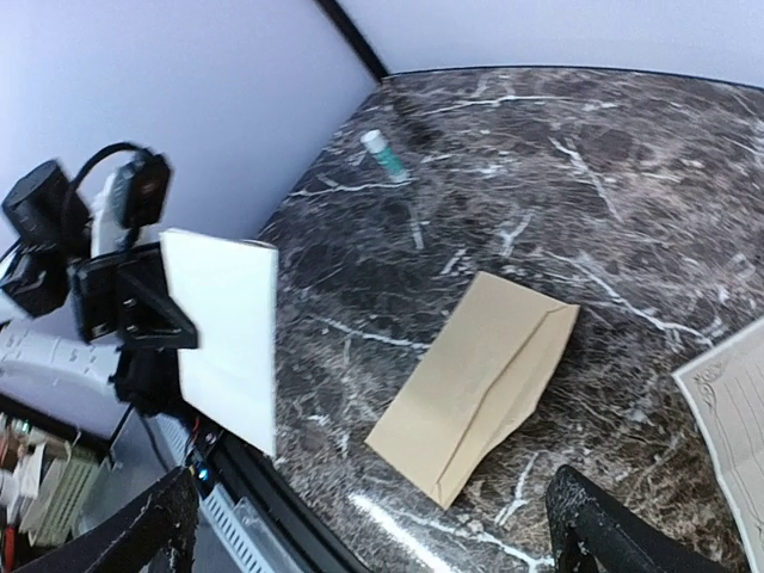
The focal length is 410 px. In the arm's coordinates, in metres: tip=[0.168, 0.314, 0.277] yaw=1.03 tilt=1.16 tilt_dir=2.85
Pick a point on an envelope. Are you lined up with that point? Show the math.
Envelope: at (479, 382)
Spot straight below the gripper: (536, 522)
Error right in the picture ≈ -0.033 m
Error up in the picture ≈ 0.137 m
Picture right, in the arm's axes = (cos(yaw), sin(yaw)) = (cos(1.03), sin(1.03)) = (0.515, 0.857)
Picture up, in the arm's axes = (-sin(yaw), cos(yaw)) = (-0.857, 0.515)
Move = error right × picture right + error up × picture up = -0.033 × (0.515, 0.857) + 0.137 × (-0.857, 0.515) = (-0.134, 0.042) m
Goal = tip + move = (0.168, 0.314) + (-0.134, 0.042) = (0.034, 0.356) m
Distance to move = √((-0.134)² + 0.042²) = 0.140 m
Lined up (within 0.02 m)? 0.140 ≥ 0.02, so no
